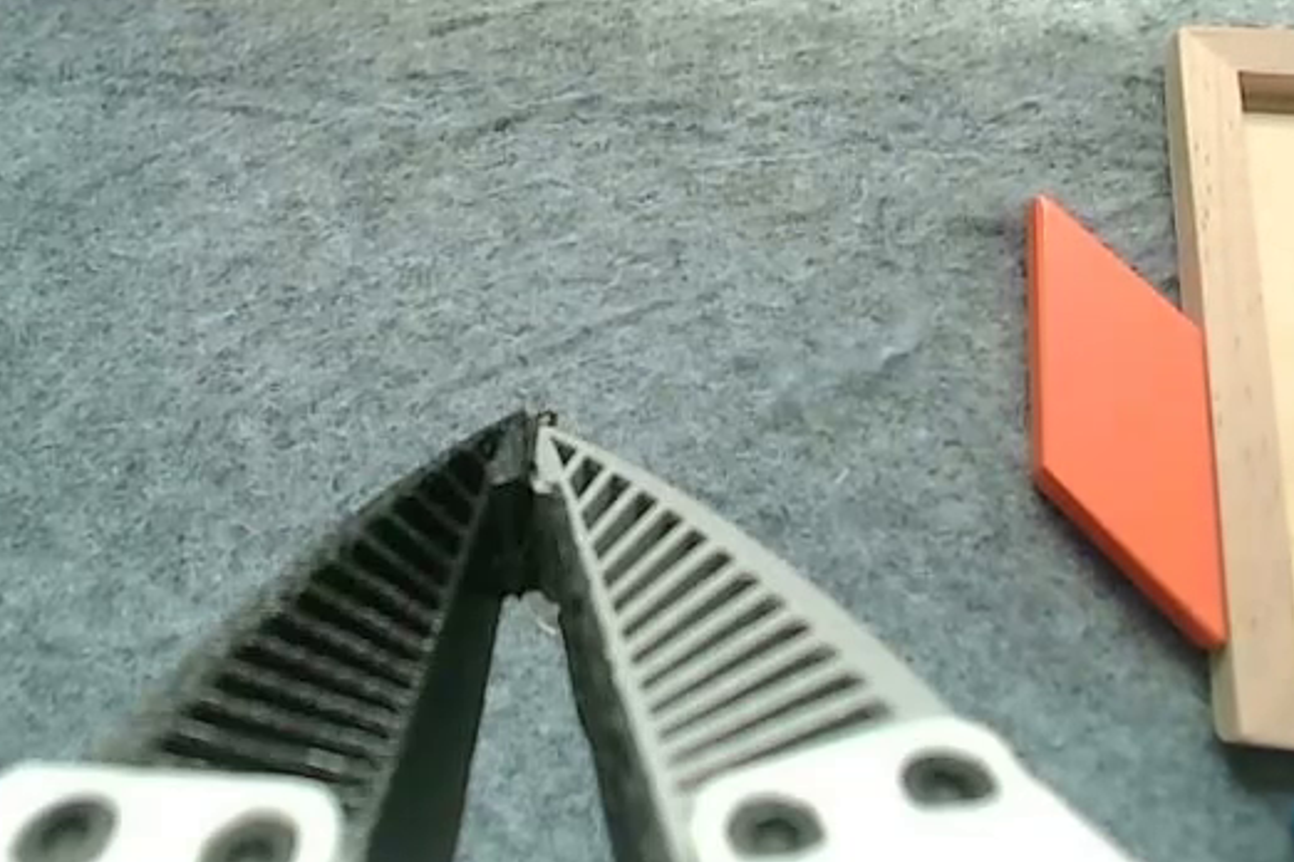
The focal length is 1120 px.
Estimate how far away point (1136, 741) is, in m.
0.16
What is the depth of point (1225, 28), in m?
0.20
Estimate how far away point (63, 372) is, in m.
0.20
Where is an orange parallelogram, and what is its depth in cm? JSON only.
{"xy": [1126, 419], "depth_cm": 17.3}
